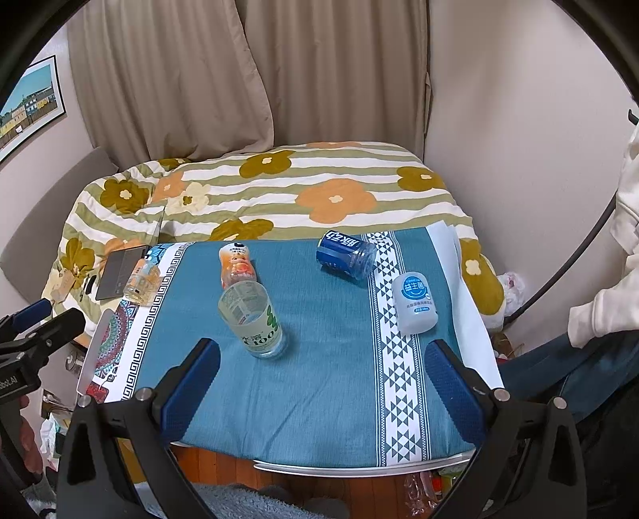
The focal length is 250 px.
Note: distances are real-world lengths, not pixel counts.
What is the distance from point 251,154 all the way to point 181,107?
599 mm

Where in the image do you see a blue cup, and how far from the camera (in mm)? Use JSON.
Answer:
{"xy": [346, 253], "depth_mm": 383}

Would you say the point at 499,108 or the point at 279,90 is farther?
the point at 279,90

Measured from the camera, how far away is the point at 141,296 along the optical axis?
0.379m

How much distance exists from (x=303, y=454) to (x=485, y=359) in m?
0.261

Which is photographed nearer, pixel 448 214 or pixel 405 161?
pixel 448 214

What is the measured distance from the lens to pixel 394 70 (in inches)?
39.22

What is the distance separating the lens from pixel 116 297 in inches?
25.05

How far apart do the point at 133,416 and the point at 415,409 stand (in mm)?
320

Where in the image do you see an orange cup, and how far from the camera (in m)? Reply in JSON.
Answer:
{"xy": [236, 265], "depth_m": 0.379}

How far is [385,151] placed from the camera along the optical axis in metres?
1.148

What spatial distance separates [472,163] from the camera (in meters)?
0.838

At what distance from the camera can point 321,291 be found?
40.9 cm

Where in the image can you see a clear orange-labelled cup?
(142, 281)

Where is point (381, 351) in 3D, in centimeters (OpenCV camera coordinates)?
(8.7, 11.5, 33.3)

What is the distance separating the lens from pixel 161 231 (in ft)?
2.796

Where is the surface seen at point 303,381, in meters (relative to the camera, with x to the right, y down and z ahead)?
(-0.023, 0.150, 0.312)

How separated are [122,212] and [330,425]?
129.6cm

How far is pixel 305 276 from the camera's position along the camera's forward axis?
0.433 meters

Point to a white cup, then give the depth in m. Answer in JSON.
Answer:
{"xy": [413, 303], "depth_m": 0.314}

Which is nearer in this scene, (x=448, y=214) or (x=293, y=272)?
(x=293, y=272)
